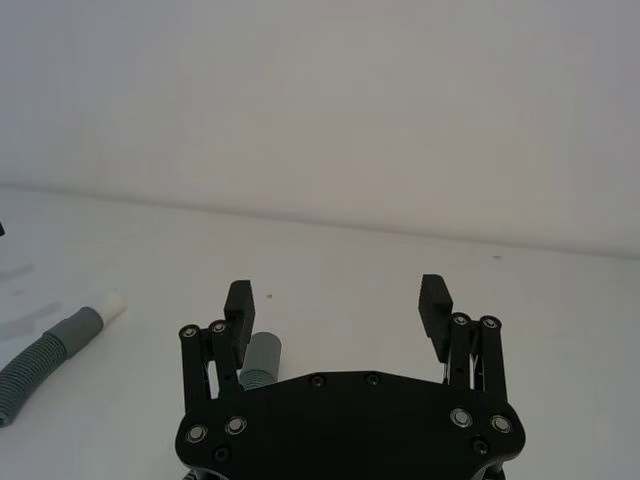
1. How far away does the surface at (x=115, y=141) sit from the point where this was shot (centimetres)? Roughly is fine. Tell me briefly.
Roughly 48 cm from the viewpoint.
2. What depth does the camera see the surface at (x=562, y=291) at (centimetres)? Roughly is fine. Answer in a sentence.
The depth is 38 cm.
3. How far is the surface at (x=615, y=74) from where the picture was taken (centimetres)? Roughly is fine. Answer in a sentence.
The surface at (x=615, y=74) sits about 34 cm away.
